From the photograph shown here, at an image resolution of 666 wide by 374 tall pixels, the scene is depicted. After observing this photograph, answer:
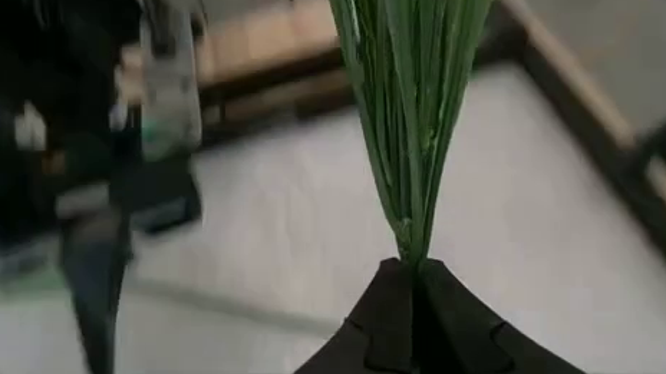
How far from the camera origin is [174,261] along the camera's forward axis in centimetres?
35.8

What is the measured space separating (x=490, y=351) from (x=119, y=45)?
0.35 meters

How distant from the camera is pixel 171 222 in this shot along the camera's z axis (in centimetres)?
25.3

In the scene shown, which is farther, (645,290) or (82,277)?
(645,290)

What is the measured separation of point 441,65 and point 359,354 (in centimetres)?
6.1

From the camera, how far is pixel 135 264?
0.36 m

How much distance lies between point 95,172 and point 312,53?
0.897 ft

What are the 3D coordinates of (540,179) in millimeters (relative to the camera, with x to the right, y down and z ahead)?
(159, -6, 341)

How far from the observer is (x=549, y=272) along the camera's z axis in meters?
0.30

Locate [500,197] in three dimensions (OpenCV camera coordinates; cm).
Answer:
(12.6, 0.8, 33.9)

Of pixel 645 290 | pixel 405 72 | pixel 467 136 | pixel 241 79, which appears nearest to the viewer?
pixel 405 72

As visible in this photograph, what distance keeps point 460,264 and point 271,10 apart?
1.201 ft

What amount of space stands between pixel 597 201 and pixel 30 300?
0.43 m

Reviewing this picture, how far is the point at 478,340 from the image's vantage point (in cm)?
6.5

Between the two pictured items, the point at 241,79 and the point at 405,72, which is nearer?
the point at 405,72

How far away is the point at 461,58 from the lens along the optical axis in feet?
0.31

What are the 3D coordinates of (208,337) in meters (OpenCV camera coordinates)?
(-0.084, 0.103, 0.316)

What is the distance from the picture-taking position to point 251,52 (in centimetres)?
47.9

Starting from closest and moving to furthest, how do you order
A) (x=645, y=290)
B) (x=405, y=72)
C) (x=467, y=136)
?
(x=405, y=72), (x=645, y=290), (x=467, y=136)

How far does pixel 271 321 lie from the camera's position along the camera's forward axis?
1.028 ft

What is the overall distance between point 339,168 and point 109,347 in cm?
22.0

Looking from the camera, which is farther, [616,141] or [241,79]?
[241,79]

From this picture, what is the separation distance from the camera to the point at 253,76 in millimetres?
456
